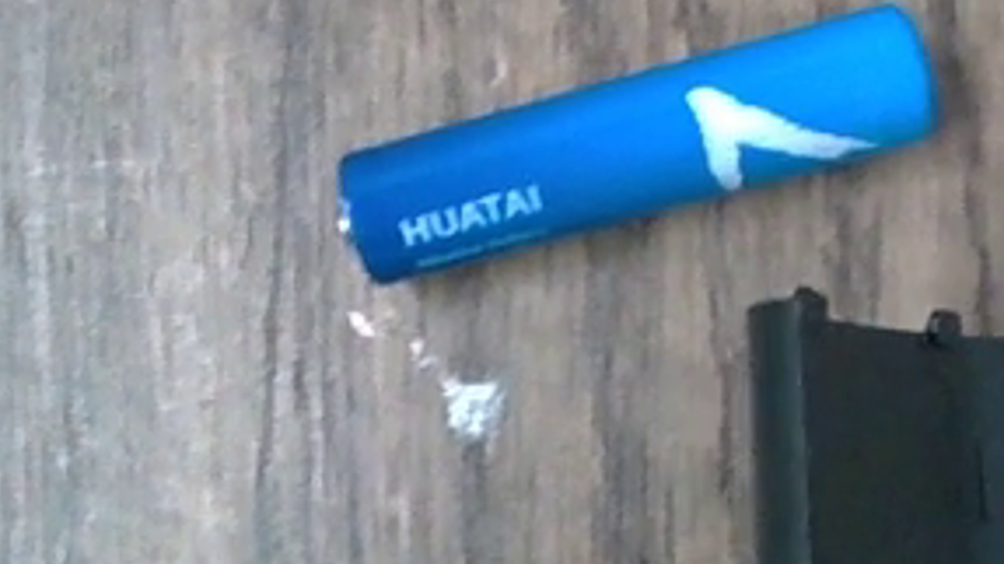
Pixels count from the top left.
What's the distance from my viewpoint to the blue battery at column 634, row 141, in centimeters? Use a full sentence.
Seen from the camera, the blue battery at column 634, row 141 lies at a depth of 9.7 centimeters.
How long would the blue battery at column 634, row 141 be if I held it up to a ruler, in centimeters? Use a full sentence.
The object referred to as the blue battery at column 634, row 141 is roughly 4.3 centimeters long.
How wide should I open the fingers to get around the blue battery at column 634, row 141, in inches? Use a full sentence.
Side to side, the width of the blue battery at column 634, row 141 is about 0.4 inches.
